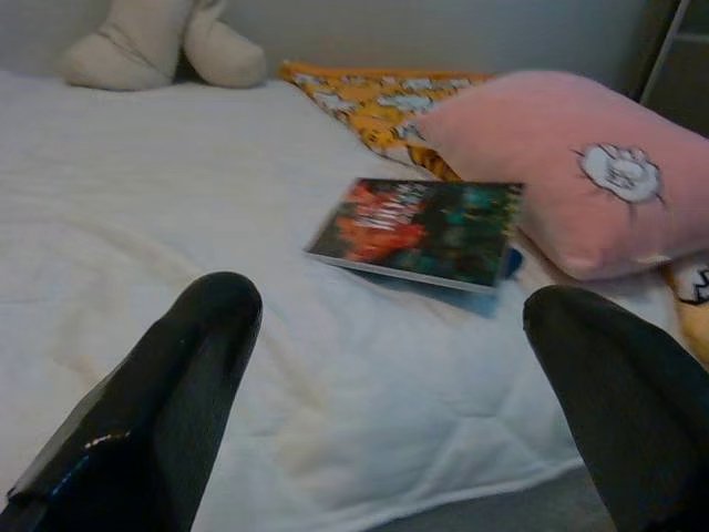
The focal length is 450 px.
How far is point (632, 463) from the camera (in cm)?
7.0
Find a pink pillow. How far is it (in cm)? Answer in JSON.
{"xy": [577, 167], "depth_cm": 47.0}
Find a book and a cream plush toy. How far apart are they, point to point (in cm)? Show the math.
Book: at (420, 229), depth ≈ 46.8 cm
Cream plush toy: at (161, 44), depth ≈ 104.2 cm
Gap across the image ≈ 70.8 cm
Depth gap = 104.2 - 46.8 = 57.4 cm
Total distance = √(gap across the image² + depth gap²) = √(70.8² + 57.4²) = 91.1 cm
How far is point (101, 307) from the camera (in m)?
0.379
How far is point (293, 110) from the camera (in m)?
0.982
